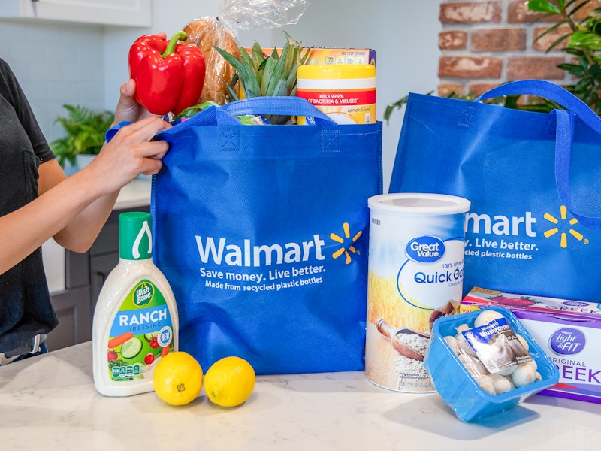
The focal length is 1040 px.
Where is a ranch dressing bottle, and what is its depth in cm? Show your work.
Position in the image: (132, 316)
Endpoints: (125, 395), (143, 213)
Size in pixels = sqrt((143 - 125)^2 + (395 - 213)^2) = 183 px
Actual size: about 22.4 cm
Distance = focal length * actual size / size in pixels = 1040 * 22.4 / 183 = 127.3 cm
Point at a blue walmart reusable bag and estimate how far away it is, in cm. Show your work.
Position in the image: (268, 237)
Endpoints: (252, 99), (282, 372)
Size in pixels = sqrt((282 - 252)^2 + (372 - 99)^2) = 275 px
Actual size: about 35.3 cm
Distance = focal length * actual size / size in pixels = 1040 * 35.3 / 275 = 133.5 cm
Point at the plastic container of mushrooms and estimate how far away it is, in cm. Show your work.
Position in the image: (485, 363)
Endpoints: (427, 352), (557, 375)
Size in pixels = sqrt((557 - 427)^2 + (375 - 352)^2) = 132 px
Actual size: about 15.7 cm
Distance = focal length * actual size / size in pixels = 1040 * 15.7 / 132 = 123.7 cm
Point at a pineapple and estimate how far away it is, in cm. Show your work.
Position in the image: (267, 72)
Endpoints: (228, 86), (306, 60)
Size in pixels = sqrt((306 - 228)^2 + (86 - 60)^2) = 82 px
Actual size: about 11.0 cm
Distance = focal length * actual size / size in pixels = 1040 * 11.0 / 82 = 139.5 cm
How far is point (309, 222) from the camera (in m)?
1.341
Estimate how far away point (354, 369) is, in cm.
139.9
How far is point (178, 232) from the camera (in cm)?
134.5
